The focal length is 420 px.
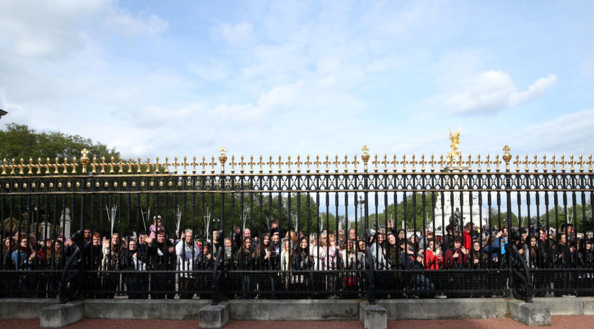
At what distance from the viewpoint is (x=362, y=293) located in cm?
733

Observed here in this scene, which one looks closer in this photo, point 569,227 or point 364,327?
point 364,327

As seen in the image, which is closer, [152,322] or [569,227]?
[152,322]

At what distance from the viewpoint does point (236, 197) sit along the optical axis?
819cm

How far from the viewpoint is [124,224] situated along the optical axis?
35181mm

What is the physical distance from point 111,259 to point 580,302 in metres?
8.60

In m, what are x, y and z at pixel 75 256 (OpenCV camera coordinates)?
(-4.00, 1.68, 7.52)

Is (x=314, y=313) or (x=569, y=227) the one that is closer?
(x=314, y=313)

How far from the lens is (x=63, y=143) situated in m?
32.6

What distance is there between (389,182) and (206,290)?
3839mm

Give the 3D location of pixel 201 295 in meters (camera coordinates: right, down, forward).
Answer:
(-1.74, 2.41, 7.61)

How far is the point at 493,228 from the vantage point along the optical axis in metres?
9.00

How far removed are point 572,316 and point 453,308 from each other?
2104 millimetres

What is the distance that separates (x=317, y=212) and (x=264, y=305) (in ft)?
7.65

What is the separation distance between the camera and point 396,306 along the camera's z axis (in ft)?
23.3

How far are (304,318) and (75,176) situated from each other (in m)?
5.02

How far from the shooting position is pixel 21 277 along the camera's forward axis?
776 centimetres

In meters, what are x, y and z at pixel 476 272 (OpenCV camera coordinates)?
(3.19, 1.92, 7.41)

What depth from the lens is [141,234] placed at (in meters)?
8.14

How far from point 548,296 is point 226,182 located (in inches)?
247

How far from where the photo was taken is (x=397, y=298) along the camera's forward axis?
7466mm
